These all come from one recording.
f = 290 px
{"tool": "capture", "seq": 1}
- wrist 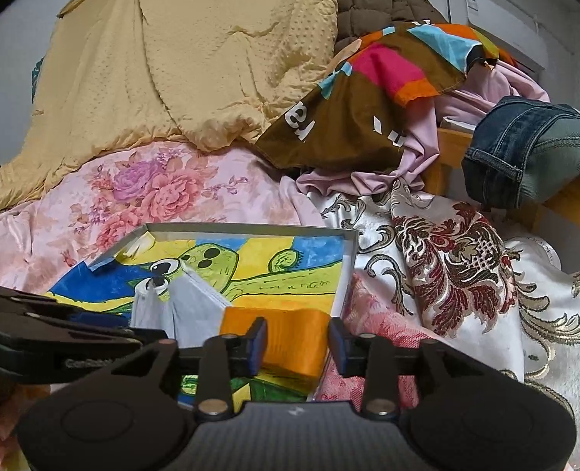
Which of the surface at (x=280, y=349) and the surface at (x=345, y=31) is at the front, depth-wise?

surface at (x=280, y=349)

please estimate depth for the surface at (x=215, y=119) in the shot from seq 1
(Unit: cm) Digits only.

59.2

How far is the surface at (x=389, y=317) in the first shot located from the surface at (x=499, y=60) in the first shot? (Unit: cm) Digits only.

62.6

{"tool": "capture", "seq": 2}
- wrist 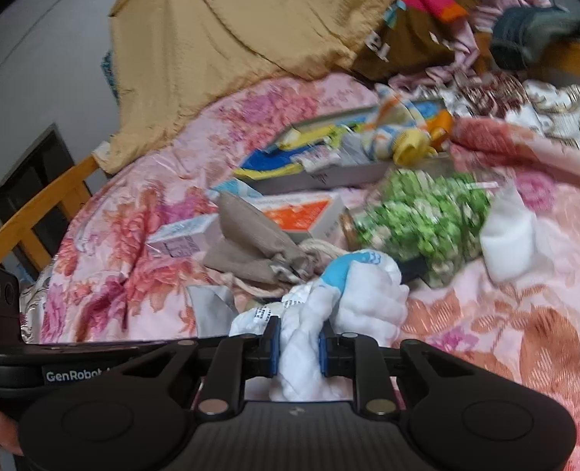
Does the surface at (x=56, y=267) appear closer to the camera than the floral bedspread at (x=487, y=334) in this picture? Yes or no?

No.

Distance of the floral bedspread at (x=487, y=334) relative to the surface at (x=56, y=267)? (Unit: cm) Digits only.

56.3

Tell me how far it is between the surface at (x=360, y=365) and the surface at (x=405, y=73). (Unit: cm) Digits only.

72.2

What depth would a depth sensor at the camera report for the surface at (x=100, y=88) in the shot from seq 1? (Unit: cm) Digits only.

67.8

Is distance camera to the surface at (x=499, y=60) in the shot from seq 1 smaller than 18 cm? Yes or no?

No.

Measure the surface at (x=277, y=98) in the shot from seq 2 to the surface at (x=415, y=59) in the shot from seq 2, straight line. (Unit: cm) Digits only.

42.1

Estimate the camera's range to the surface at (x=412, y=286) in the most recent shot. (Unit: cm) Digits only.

22.5

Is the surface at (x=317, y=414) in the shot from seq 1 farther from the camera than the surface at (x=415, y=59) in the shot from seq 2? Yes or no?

No.

